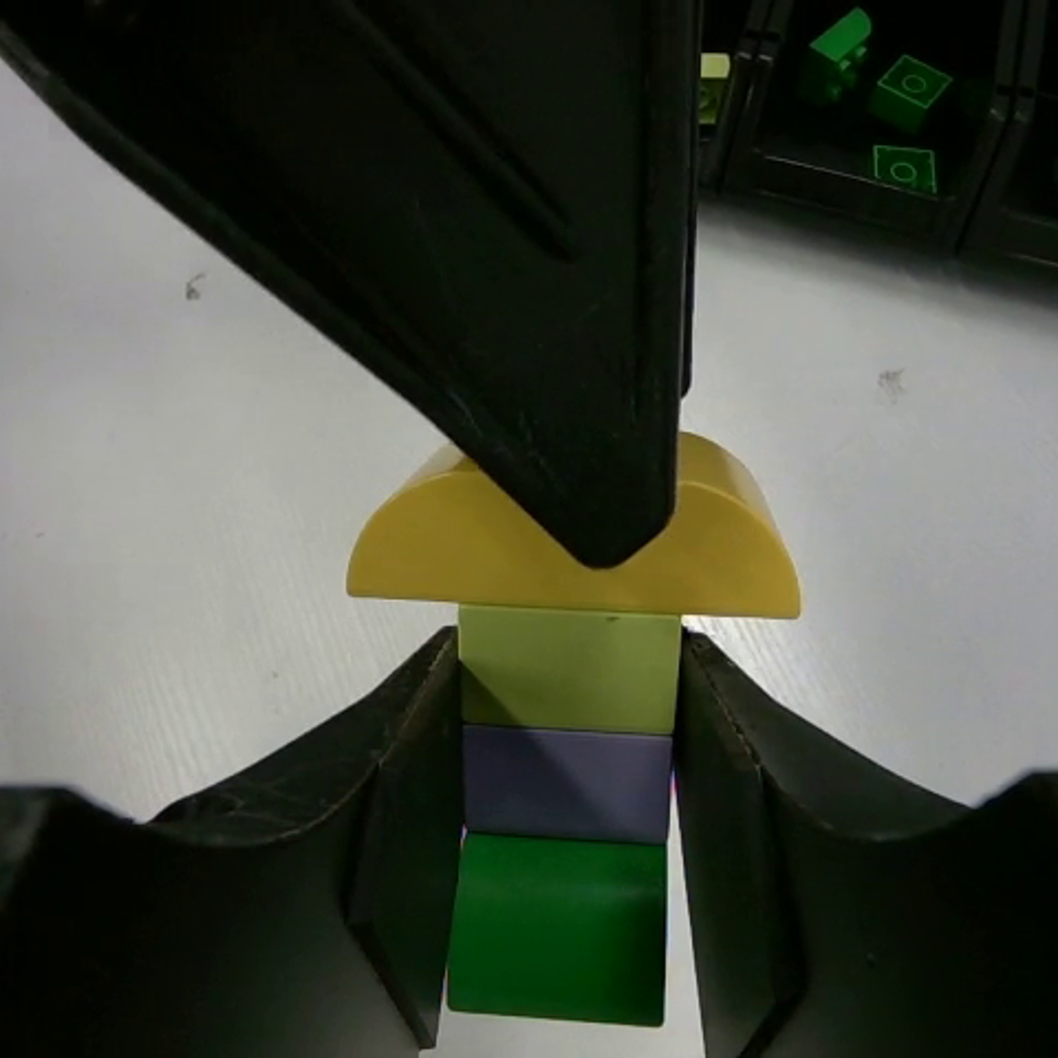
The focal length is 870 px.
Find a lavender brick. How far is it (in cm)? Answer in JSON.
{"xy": [536, 781], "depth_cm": 13.1}
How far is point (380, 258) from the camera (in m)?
0.089
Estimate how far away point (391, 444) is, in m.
0.406
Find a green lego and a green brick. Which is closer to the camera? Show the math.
Green lego: pixel (902, 98), depth ~ 47.1 cm
Green brick: pixel (560, 920), depth ~ 12.7 cm
Compare the depths: 12.7 < 47.1
Closer to the camera: green brick
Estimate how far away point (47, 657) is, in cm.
36.2
